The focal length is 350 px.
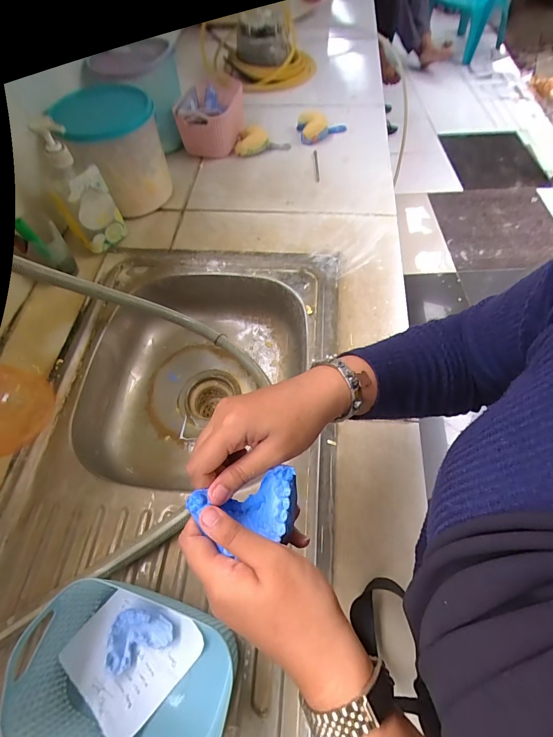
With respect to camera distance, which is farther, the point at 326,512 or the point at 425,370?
the point at 326,512

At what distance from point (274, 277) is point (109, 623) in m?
0.500

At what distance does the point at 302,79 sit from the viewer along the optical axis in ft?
2.902

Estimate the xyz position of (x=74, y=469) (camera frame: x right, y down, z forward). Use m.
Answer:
(-0.252, 0.126, 0.440)

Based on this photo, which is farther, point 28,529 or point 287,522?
point 28,529

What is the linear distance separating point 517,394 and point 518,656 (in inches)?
4.84

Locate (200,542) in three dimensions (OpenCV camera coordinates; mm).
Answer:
(-50, 115, 235)

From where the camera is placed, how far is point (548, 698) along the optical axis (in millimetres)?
130

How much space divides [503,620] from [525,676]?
0.72 inches

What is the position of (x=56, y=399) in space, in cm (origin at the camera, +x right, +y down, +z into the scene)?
(-30.3, 4.3, 48.8)

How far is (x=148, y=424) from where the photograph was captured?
586 mm

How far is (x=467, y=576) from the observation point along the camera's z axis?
0.176m

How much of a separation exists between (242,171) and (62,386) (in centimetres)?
52.8

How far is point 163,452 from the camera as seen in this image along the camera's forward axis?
0.557 m

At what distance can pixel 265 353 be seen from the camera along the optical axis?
64.4cm

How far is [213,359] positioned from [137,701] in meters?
0.458

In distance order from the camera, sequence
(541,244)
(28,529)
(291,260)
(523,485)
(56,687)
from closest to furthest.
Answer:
(523,485) → (56,687) → (28,529) → (291,260) → (541,244)

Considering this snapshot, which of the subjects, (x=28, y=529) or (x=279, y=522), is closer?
(x=279, y=522)

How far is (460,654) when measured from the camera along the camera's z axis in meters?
0.166

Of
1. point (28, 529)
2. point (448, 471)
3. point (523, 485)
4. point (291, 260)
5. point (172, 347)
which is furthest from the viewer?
point (172, 347)

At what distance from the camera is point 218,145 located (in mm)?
723

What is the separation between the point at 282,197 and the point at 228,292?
8.76 inches

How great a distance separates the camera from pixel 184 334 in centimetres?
66.2
